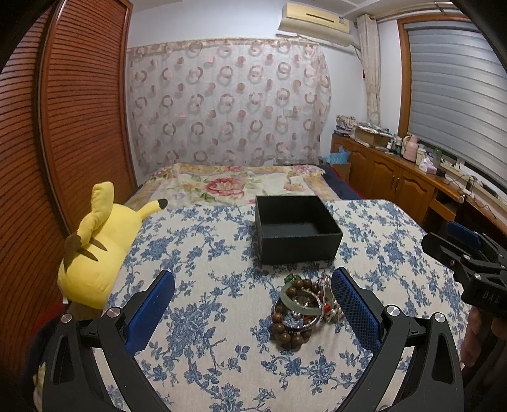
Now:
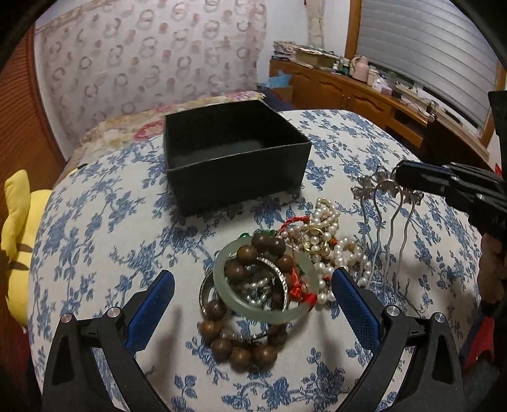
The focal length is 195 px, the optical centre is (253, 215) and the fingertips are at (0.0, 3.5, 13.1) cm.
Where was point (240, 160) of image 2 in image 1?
[300, 239]
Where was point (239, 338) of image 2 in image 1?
[288, 326]
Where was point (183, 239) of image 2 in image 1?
[260, 276]
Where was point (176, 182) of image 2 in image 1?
[265, 245]
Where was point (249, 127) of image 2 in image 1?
[308, 214]
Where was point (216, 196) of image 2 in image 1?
[283, 256]
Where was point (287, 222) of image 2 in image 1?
[320, 278]
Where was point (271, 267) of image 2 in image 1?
[311, 294]
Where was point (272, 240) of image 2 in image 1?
[312, 285]
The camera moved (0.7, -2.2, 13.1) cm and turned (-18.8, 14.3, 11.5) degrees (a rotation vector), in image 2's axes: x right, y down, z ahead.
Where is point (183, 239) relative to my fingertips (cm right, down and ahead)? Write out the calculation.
Match in image 1: (260, 276)
Lens distortion: too large to triangulate
Depth ≈ 16.3 cm
Right of the camera ≈ -6.1 cm
Down from the camera ≈ 2.1 cm
From the fingertips = (right, down, depth) − fingertips = (-6.1, 2.1, 16.3) − (0.0, 3.5, 13.1) = (-6.1, -1.4, 3.2) cm
Would the fingertips close on that exact spot? no
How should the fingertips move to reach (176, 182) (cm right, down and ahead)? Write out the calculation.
Match in image 1: (265, 245)
Lens distortion: too large to triangulate
Depth ≈ 14.1 cm
Right of the camera ≈ -6.0 cm
Down from the camera ≈ -2.6 cm
From the fingertips = (right, down, depth) − fingertips = (-6.0, -2.6, 14.1) − (0.0, 3.5, 13.1) = (-6.0, -6.1, 1.0) cm
Would the fingertips close on that exact spot? no
